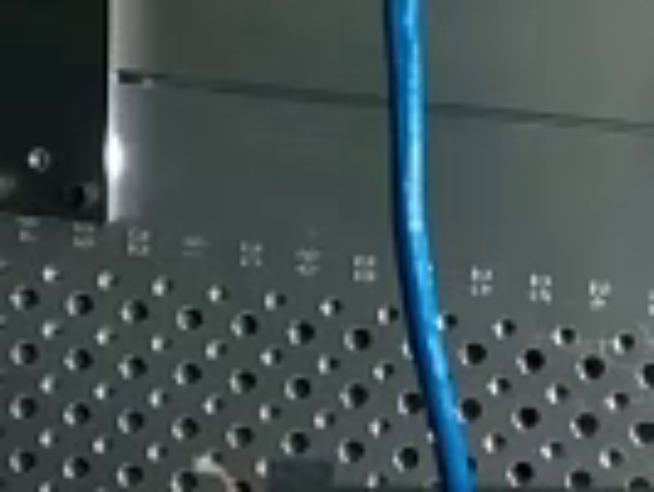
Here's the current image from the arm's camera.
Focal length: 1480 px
Estimate the camera's range to pixel 253,282. In centimetres, please.
Answer:
50.9 cm
Give me the depth of pixel 149,223. In centimetres, please.
Answer:
51.6 cm
What's the camera depth reading for pixel 61,223? In centimetres, please.
Answer:
52.4 cm
From the camera, how far is pixel 169,56? In centimetres, please.
Answer:
50.4 cm
Estimate how far from the lens pixel 327,199 is. In centimetres, please.
Answer:
49.7 cm
What distance is pixel 41,489 from the camera at? In centimetres, please.
Answer:
54.4 cm
